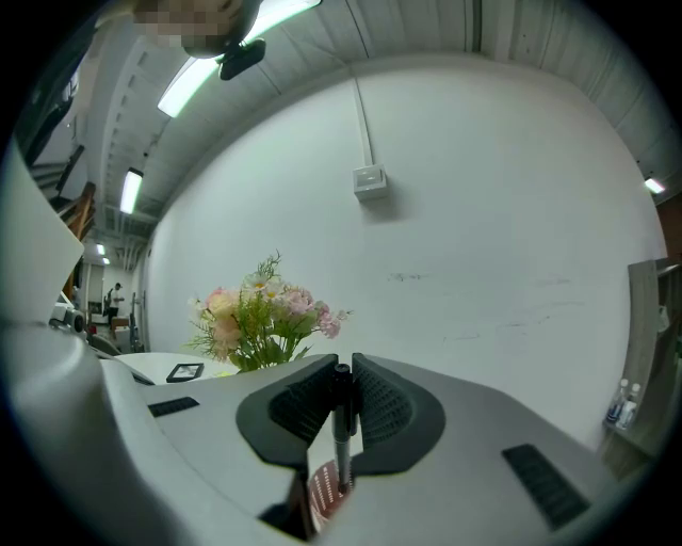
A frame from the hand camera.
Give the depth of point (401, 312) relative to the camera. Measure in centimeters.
36.4 centimeters
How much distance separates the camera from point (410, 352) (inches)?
13.5 inches
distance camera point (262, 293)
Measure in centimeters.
20.8 centimeters
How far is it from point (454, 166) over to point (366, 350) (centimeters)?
55.8 centimeters
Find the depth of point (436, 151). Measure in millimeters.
377 millimeters
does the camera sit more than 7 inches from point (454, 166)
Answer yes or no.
Yes
